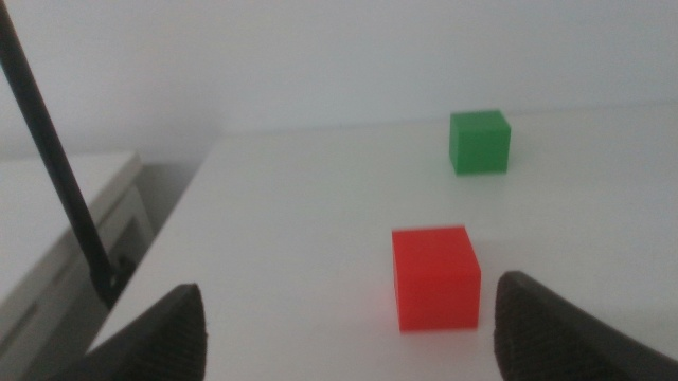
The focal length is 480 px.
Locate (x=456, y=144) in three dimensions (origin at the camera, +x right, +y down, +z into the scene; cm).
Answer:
(12.1, -4.8, 49.6)

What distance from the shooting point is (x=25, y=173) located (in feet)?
2.021

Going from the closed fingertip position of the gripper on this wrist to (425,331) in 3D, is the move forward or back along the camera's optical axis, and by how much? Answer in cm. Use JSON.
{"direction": "forward", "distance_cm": 20.7}

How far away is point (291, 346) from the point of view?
328 mm

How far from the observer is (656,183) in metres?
0.459

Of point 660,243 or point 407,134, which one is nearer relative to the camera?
point 660,243

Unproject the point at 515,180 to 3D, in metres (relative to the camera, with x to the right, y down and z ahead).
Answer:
(0.180, -0.011, 0.491)

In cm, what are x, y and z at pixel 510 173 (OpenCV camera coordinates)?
(18.0, -1.9, 50.6)

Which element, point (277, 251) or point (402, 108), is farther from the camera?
point (402, 108)

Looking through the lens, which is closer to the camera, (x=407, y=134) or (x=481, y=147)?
(x=481, y=147)

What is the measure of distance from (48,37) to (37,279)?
12.75 inches

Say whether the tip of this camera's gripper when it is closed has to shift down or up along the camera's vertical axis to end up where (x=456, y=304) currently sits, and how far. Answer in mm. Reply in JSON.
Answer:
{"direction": "down", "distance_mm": 43}

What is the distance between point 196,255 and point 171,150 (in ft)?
0.891

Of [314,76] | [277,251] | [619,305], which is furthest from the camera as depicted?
[314,76]

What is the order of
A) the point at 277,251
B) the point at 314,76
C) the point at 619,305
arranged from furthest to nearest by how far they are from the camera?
the point at 314,76 > the point at 277,251 > the point at 619,305

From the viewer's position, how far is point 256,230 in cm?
45.9

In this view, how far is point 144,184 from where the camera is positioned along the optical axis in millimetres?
687

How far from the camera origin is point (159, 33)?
58.6 cm

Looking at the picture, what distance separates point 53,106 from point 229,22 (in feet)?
0.875

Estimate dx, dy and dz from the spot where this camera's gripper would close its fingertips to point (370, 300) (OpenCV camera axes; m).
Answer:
(0.020, 0.051, 0.240)

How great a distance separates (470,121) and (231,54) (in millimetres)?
301

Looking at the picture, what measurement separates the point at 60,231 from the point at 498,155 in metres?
0.443

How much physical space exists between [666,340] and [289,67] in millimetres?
471

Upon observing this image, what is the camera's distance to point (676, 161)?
491 millimetres

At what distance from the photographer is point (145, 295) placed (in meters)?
0.398

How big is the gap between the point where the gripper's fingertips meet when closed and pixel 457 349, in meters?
0.217

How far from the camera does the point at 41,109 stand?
417mm
